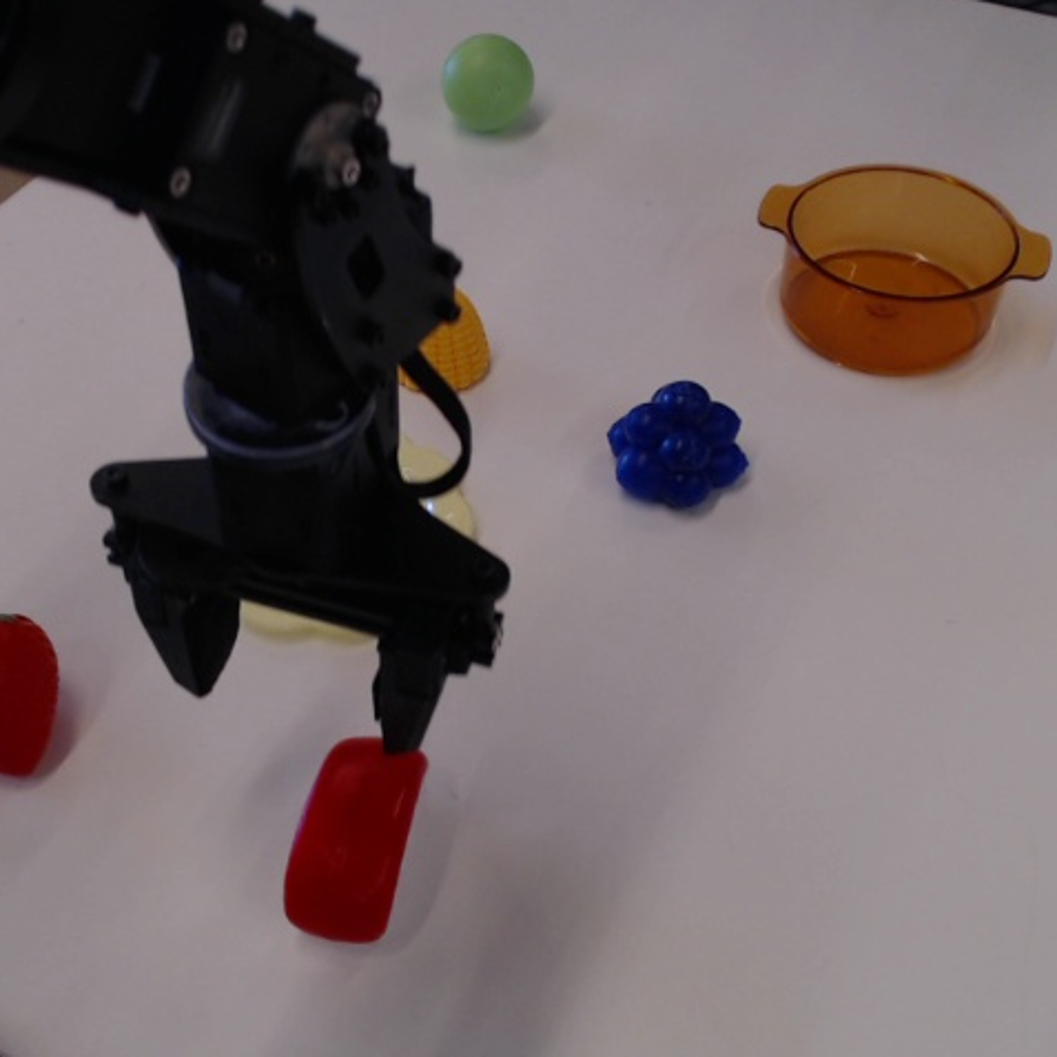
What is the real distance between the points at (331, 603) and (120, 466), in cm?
6.1
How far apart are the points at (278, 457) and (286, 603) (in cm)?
7.0
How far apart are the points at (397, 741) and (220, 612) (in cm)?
5.9
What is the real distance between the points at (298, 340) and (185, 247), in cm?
2.8
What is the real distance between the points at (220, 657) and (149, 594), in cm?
4.3
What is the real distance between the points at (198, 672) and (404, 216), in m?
0.154
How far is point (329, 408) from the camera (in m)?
0.272
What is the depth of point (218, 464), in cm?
28.7
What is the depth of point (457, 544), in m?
0.310
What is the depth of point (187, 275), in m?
0.256
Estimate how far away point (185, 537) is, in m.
0.331
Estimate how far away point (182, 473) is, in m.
0.324
